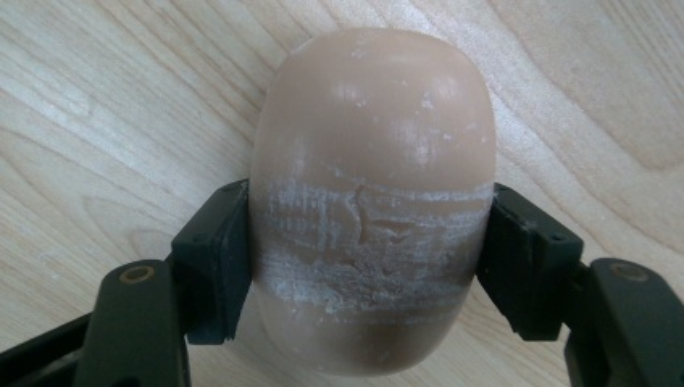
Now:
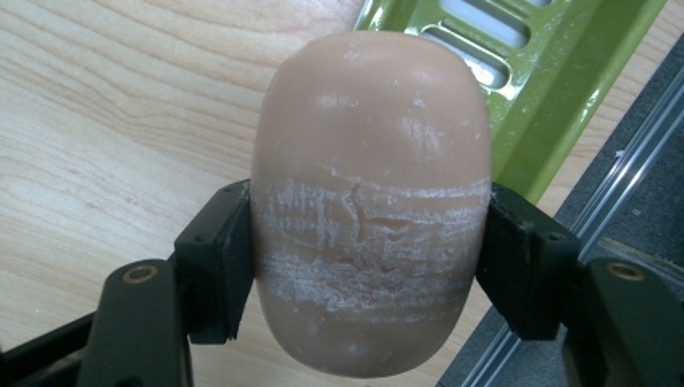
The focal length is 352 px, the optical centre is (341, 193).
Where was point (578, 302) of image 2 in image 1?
on the gripper
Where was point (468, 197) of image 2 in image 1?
moved
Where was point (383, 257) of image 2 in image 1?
moved
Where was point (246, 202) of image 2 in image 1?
on the gripper
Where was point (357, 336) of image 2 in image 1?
moved
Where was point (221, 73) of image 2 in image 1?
hidden
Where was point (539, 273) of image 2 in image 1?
on the gripper
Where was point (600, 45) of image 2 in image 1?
out of view
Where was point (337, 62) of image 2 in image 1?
moved
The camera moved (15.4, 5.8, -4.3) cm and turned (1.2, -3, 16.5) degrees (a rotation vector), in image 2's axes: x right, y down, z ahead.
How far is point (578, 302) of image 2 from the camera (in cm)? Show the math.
Match in image 1: it moves with the camera, so can't triangulate
Estimated depth ~ 6.7 cm
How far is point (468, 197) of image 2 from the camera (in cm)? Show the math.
Match in image 1: it moved, so can't triangulate
Estimated depth ~ 7.3 cm
